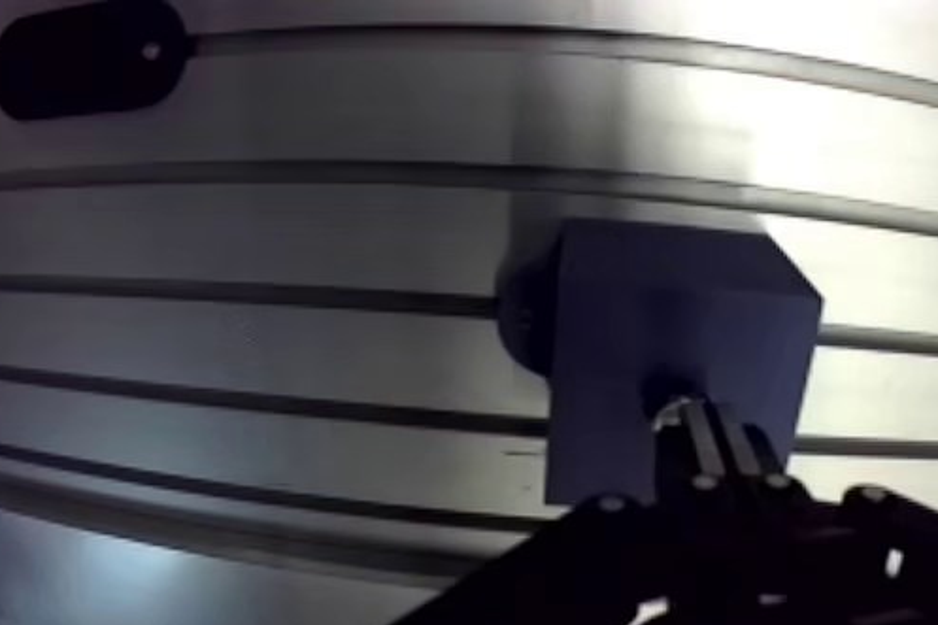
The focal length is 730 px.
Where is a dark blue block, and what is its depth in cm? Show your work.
Position in the image: (687, 301)
Edge pixels: (554, 361), (806, 372)
Size in pixels = sqrt((806 - 554)^2 + (372 - 361)^2) = 252 px
Actual size: about 7.2 cm
Depth = focal length * actual size / size in pixels = 730 * 7.2 / 252 = 20.9 cm
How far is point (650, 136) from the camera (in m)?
0.242
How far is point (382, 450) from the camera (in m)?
0.298
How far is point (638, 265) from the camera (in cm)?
20.8
